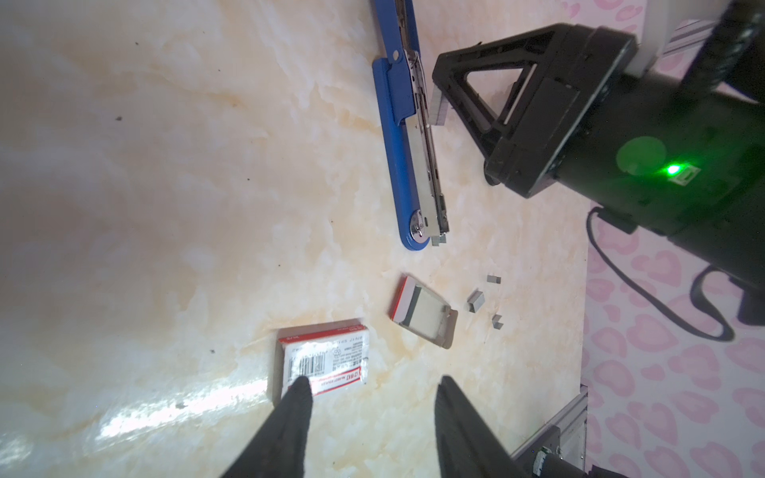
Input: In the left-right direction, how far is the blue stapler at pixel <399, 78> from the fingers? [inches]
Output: Right 0.9 in.
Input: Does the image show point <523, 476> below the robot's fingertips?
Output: Yes.
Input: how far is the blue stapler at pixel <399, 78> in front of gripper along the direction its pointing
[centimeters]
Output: 17.4 cm.
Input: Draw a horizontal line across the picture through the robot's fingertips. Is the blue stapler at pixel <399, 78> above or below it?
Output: Above.
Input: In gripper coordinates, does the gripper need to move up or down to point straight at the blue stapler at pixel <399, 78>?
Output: Up.
